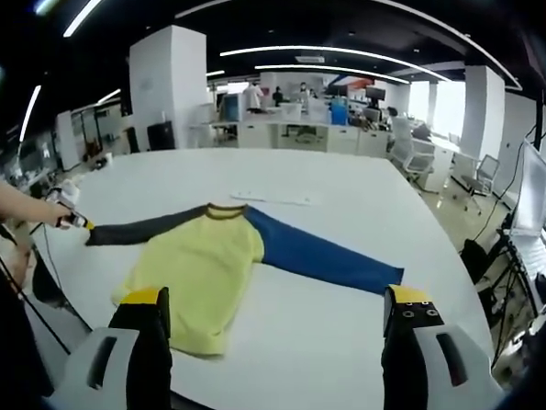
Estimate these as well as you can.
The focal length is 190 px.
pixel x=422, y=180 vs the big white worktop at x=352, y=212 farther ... Pixel x=422, y=180.
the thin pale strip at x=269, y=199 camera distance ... 2.1 feet.
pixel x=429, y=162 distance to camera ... 5.3 feet.
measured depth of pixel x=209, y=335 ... 0.8 feet.
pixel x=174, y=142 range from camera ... 8.5 feet.
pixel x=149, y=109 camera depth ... 7.9 feet.
